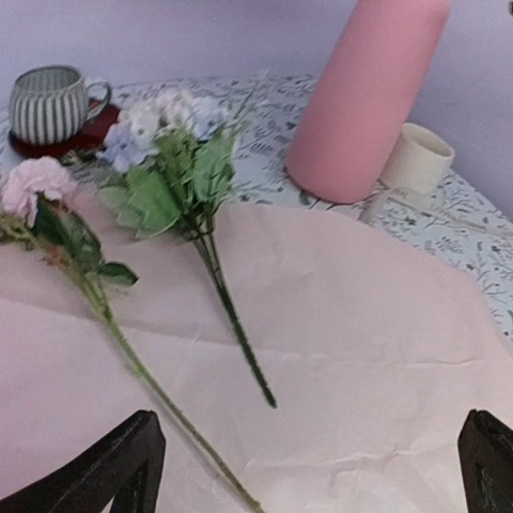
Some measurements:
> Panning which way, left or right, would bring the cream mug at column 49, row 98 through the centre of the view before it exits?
left
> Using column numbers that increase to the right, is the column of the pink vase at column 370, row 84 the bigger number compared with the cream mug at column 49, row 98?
yes
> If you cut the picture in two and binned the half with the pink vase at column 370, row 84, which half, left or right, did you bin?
right
